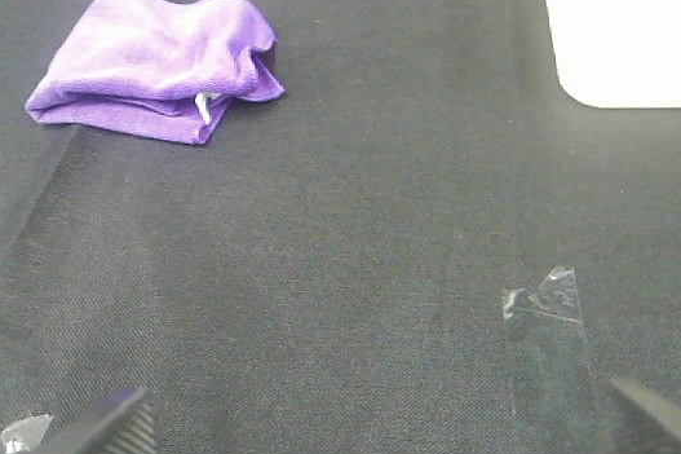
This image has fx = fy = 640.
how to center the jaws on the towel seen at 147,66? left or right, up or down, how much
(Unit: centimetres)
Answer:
Left: 14.8 cm; up: 3.9 cm
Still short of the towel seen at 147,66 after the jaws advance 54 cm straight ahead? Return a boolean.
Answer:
False
